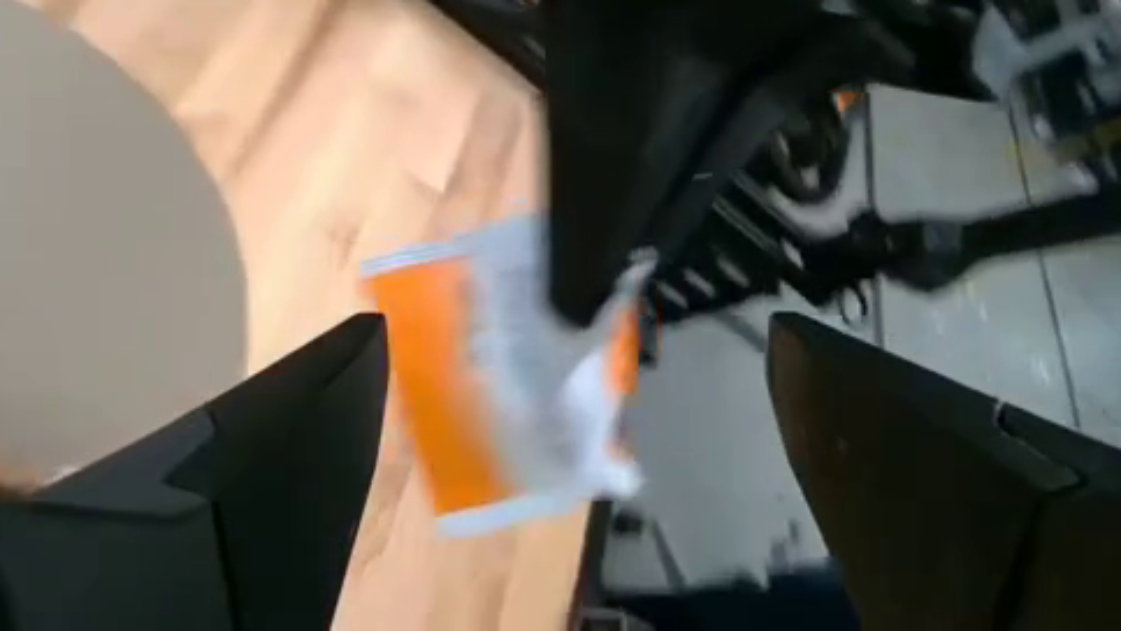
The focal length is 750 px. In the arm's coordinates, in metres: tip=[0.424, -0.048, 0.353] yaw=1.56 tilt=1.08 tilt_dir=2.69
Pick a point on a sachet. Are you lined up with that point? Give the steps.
Sachet: pixel (504, 365)
Going straight down, the gripper lands at: (65, 589)
Gap right in the picture ≈ 0.017 m
Gap up in the picture ≈ 0.016 m
Picture right, in the arm's axes = (cos(yaw), sin(yaw)) = (cos(1.56), sin(1.56)) = (0.011, 1.000)
Picture up, in the arm's axes = (-sin(yaw), cos(yaw)) = (-1.000, 0.011)
Move = gap right × picture right + gap up × picture up = 0.017 × (0.011, 1.000) + 0.016 × (-1.000, 0.011) = (-0.016, 0.017) m
Goal = tip + move = (0.424, -0.048) + (-0.016, 0.017) = (0.408, -0.031) m
Distance to move = √((-0.016)² + 0.017²) = 0.023 m
Lined up (within 0.02 m)? 0.023 ≥ 0.02, so no
